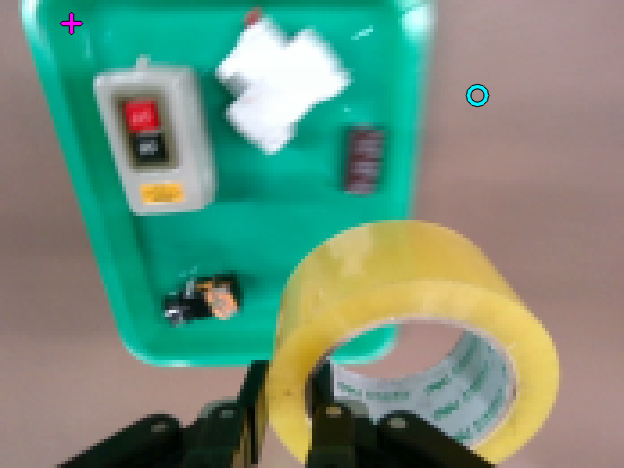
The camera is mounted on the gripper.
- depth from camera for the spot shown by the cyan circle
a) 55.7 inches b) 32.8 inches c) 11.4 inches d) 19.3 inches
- c
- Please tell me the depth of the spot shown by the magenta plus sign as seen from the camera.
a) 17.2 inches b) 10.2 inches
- b
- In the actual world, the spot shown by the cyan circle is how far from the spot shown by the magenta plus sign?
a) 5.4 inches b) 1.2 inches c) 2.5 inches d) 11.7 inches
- d
